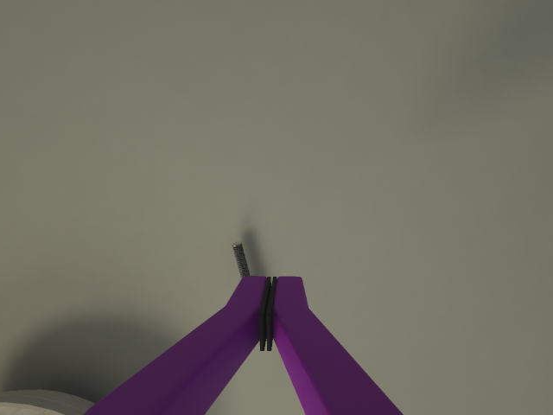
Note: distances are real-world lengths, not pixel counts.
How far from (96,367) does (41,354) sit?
0.036m

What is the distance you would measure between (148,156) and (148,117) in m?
0.021

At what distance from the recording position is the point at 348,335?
202mm

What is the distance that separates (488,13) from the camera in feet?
0.494

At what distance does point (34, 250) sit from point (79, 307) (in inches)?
1.72

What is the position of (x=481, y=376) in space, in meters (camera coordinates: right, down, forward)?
(0.143, 0.117, 0.205)

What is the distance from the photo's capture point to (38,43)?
0.169m

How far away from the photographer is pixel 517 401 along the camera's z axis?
20.8 centimetres

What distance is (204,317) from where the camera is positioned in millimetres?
204

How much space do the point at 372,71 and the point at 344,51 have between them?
0.018 m

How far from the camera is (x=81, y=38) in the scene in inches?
6.57

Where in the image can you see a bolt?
(240, 258)

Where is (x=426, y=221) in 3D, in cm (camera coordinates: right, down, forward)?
(9.1, 0.8, 18.0)

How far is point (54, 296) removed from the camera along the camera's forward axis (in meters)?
0.206

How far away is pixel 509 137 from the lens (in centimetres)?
16.5
